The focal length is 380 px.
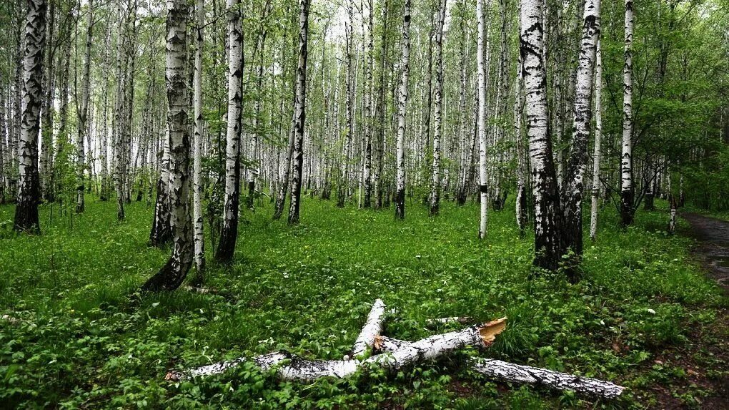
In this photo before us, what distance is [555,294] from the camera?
6.49m

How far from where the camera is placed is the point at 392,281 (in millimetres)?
7766

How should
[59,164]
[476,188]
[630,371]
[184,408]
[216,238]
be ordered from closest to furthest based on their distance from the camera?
[184,408], [630,371], [216,238], [59,164], [476,188]

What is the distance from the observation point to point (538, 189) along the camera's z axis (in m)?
7.17

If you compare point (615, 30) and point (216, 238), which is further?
point (615, 30)

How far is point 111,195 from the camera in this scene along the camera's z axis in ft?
102

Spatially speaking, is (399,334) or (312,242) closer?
(399,334)

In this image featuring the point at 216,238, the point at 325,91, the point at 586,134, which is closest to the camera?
the point at 586,134

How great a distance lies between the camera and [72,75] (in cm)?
4044

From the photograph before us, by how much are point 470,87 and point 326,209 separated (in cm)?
2482

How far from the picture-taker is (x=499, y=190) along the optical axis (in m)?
23.2

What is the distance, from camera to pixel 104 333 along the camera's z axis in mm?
4969

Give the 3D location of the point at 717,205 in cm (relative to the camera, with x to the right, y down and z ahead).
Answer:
(2519, 0, 2695)

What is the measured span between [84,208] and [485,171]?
19918 millimetres

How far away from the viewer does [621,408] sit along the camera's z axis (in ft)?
12.6

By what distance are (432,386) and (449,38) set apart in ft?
117

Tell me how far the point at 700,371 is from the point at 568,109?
1970cm

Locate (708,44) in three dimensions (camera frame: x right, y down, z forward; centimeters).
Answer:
(2615, -1222, 2873)

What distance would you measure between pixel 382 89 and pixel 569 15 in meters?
10.6

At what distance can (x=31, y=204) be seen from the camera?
10.9m

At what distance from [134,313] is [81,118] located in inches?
638

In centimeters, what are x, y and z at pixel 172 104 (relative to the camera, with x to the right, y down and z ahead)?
(-328, -171, 647)

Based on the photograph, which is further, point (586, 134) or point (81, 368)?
point (586, 134)
